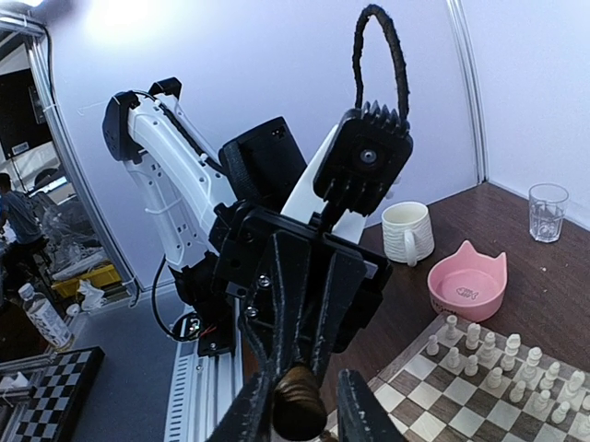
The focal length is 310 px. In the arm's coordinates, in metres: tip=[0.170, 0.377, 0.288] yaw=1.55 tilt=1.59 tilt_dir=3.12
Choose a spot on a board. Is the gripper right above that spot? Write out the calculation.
Board: at (435, 404)
Spot straight below the gripper: below the image
Offset right in the image ≈ 0.083 m
Offset up in the image ≈ 0.117 m
Image right, in the arm's axes = (cos(yaw), sin(yaw)) = (cos(1.55), sin(1.55)) = (0.021, 1.000)
Image up, in the arm's axes = (-sin(yaw), cos(yaw)) = (-1.000, 0.021)
Move = offset right × image right + offset up × image up = 0.083 × (0.021, 1.000) + 0.117 × (-1.000, 0.021) = (-0.115, 0.085) m
Goal = tip + move = (0.170, 0.377) + (-0.115, 0.085) = (0.055, 0.462) m
Length of the move = √((-0.115)² + 0.085²) = 0.143 m
Lined up (within 0.02 m)? 0.143 ≥ 0.02, so no
